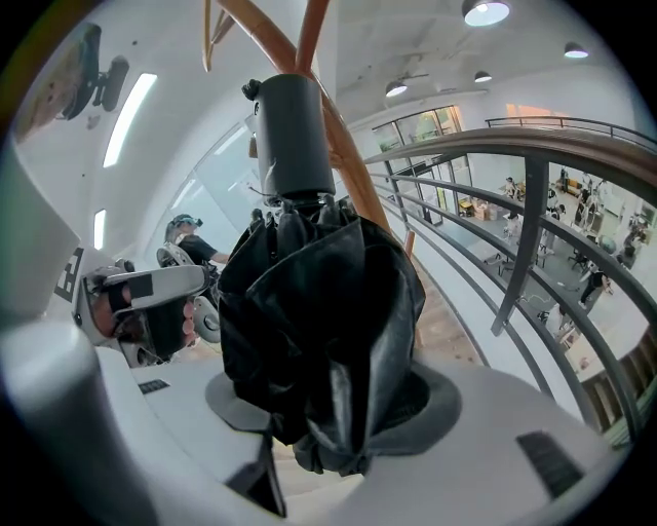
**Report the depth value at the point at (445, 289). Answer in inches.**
Depth: 39.1 in.

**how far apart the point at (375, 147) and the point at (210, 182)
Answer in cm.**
About 473.0 cm apart.

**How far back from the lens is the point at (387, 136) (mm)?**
The point at (387, 136) sits about 4158 mm away.

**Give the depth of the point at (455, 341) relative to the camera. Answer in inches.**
The depth is 30.4 in.

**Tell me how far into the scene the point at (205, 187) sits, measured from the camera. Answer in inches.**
Looks like 78.9 in.

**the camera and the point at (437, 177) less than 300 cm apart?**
nope

